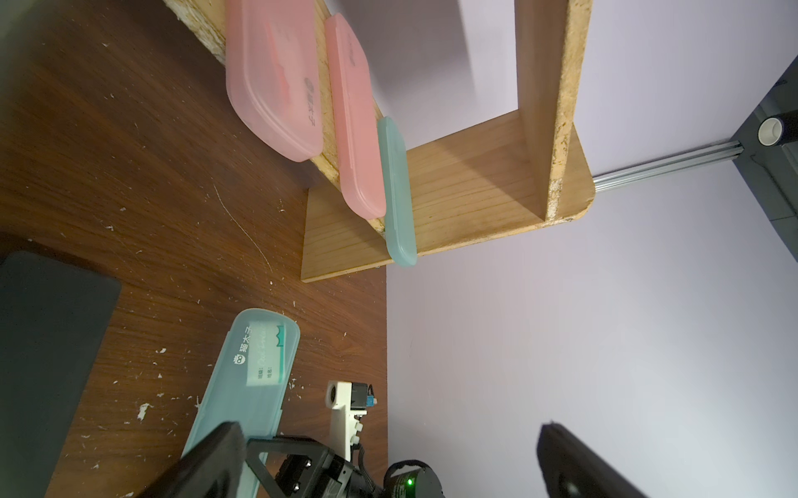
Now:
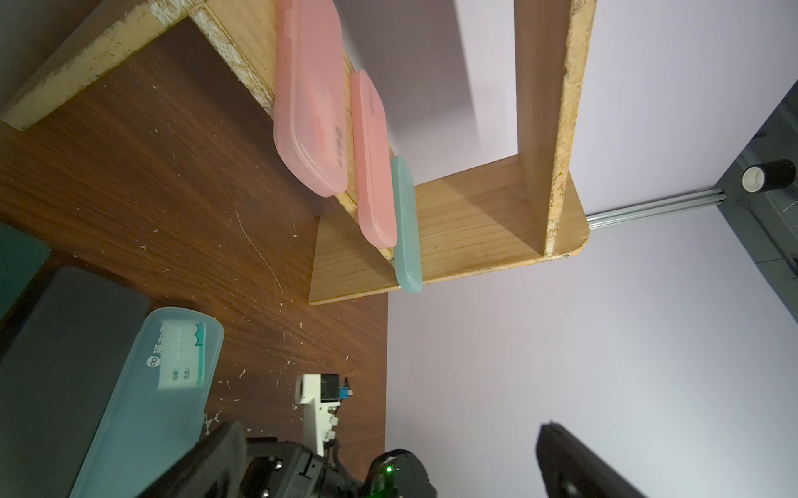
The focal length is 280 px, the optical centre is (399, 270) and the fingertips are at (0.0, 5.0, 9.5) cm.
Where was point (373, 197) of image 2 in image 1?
[356, 161]
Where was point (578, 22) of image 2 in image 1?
out of view
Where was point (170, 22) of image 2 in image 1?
out of view
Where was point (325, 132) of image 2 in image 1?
[290, 84]
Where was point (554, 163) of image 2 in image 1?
[557, 112]
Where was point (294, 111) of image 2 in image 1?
[248, 57]
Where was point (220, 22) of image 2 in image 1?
out of view
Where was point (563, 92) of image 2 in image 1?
[568, 18]
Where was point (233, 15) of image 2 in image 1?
out of view
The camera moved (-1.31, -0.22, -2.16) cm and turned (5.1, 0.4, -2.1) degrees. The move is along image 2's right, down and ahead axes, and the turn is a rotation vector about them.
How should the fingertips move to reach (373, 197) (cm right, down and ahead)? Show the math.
Match in image 1: (356, 161)
Lens distortion: small, but non-square pixels can throw off triangulation
Depth ≈ 31.7 cm
Right of the camera ≈ -2.9 cm
Down from the camera ≈ -7.7 cm
From the fingertips = (right, down, depth) - fingertips = (-2.9, -7.7, 31.7) - (0.0, 5.0, 9.5) = (-2.9, -12.7, 22.2) cm
Between the fingers? no
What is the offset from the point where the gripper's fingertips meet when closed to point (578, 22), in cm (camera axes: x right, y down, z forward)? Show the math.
Match in image 1: out of view, so can't triangulate
Depth ≈ 17.2 cm
Right of the camera ≈ 10.9 cm
Down from the camera ≈ -14.3 cm
From the fingertips = (right, down, depth) - fingertips = (10.9, -14.3, 17.2) - (0.0, 5.0, 9.5) = (10.9, -19.3, 7.7) cm
Between the fingers? no
